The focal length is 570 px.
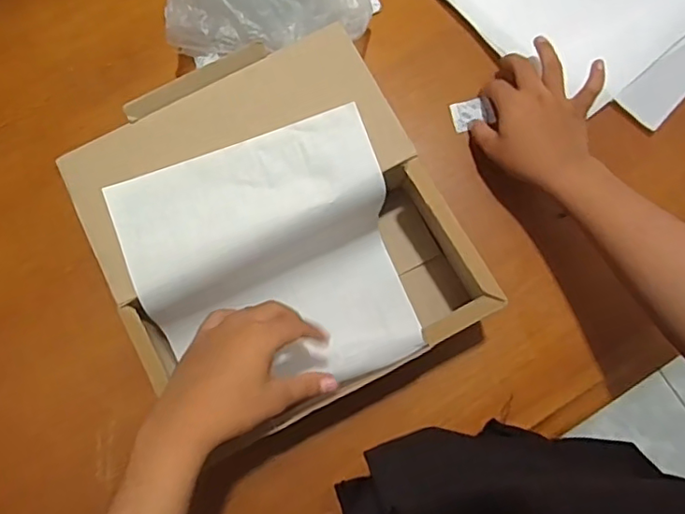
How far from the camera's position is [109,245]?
44.0 cm

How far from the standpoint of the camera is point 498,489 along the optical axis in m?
0.278

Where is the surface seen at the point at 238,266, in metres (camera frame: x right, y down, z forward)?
(-0.086, 0.006, 0.460)

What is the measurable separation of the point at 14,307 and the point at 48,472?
0.496 feet

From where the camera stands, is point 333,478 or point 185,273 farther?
point 333,478

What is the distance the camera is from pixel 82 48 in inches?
22.51

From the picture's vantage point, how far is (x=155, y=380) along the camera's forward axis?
1.421 ft

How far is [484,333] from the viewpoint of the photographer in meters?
0.548

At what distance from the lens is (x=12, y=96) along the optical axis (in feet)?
1.843

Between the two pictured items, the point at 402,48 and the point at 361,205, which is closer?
the point at 361,205

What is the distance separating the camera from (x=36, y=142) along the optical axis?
557 millimetres

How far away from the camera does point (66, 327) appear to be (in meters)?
0.529

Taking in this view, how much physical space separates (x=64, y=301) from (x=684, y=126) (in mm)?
624

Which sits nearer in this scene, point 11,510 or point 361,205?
point 361,205

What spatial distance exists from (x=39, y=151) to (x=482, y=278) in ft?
1.465

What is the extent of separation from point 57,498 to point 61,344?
13.3cm

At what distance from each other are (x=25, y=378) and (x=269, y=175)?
302 mm

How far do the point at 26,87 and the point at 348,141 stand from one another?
364mm

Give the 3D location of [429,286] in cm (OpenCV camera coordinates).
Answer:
(7.9, 2.5, 54.5)

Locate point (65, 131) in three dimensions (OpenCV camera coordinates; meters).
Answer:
(-0.288, -0.131, 0.562)

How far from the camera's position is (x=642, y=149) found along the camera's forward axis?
0.567 meters
